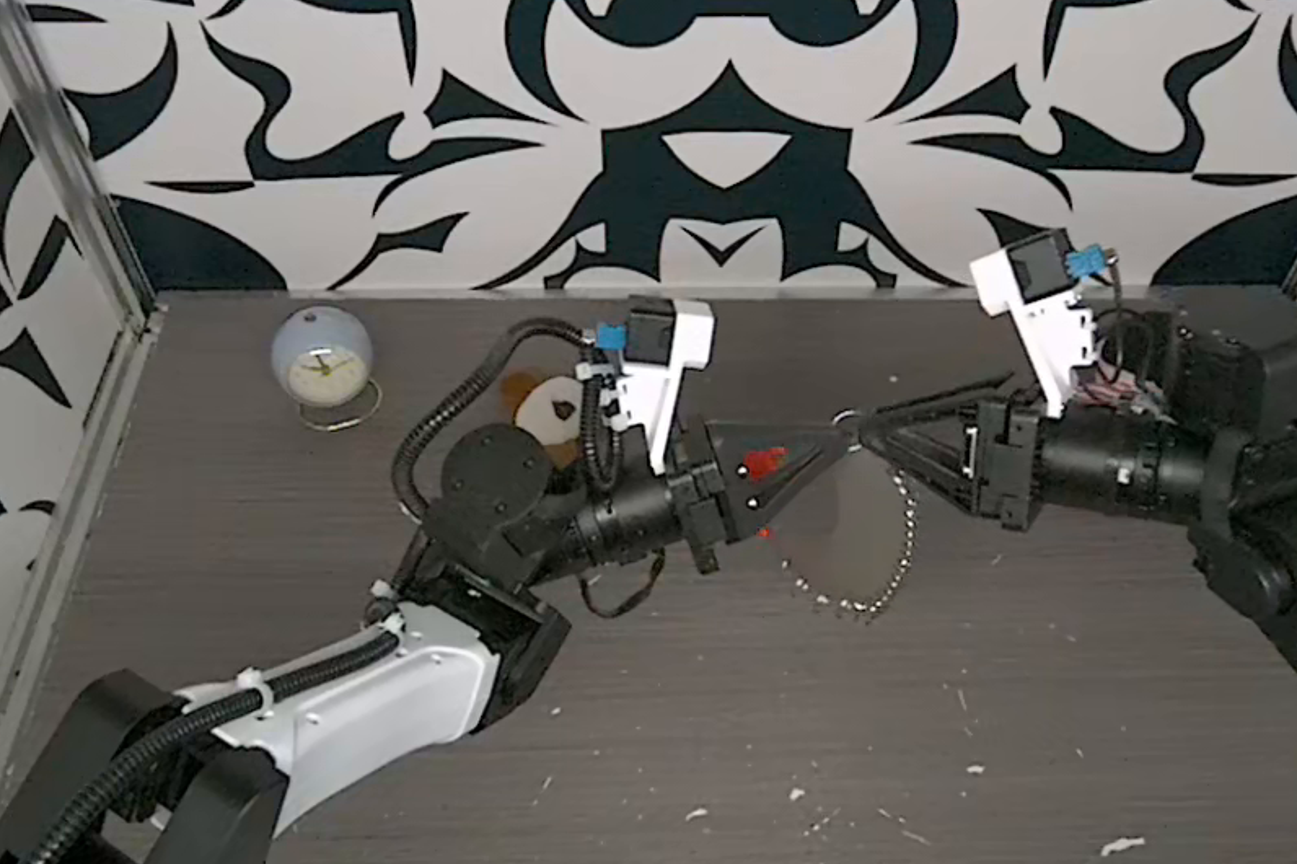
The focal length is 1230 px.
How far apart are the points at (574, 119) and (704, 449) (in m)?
0.561
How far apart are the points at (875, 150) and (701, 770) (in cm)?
59.2
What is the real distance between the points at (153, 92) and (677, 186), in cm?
48.0
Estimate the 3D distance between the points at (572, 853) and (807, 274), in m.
0.645
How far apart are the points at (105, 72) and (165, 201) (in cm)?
14.3
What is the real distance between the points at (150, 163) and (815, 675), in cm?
77.2
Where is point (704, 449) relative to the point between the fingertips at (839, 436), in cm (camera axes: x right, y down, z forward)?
-7.9, 0.7, -4.1
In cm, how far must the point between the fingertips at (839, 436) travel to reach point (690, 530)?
10.9
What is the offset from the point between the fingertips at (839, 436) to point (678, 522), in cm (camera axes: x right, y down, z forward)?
-9.3, 4.6, -4.5
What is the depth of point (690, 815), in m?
0.903
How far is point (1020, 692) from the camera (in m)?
0.972
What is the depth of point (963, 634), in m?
1.003
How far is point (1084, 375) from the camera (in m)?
0.643
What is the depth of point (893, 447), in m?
0.675
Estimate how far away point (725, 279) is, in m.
1.277
